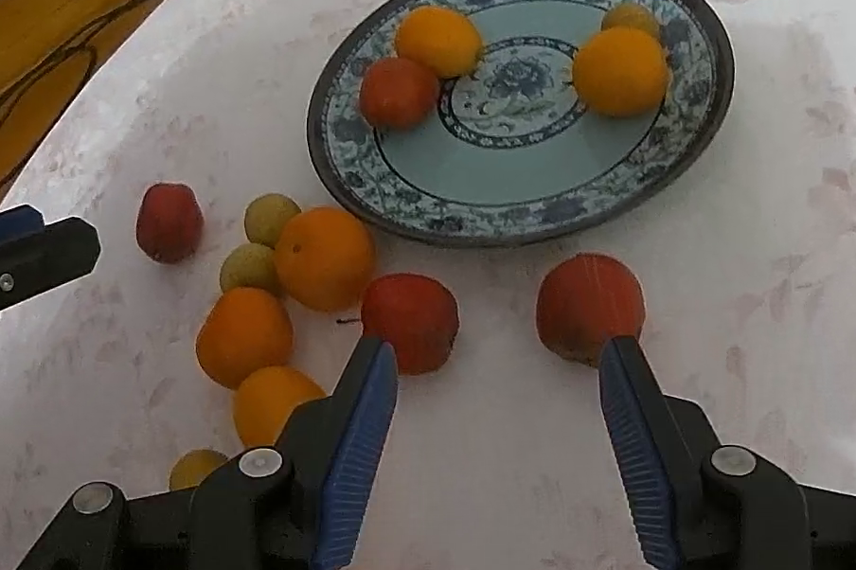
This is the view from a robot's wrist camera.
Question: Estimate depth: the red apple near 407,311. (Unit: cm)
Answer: About 16.5 cm.

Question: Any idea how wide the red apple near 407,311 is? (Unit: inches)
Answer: About 1.1 in, judging by the image.

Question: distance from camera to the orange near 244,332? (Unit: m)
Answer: Maybe 0.169 m.

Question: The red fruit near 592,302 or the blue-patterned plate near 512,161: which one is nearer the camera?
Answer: The nearer one is the red fruit.

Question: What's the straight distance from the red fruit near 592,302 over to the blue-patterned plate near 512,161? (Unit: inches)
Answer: Roughly 3.2 in in a straight line.

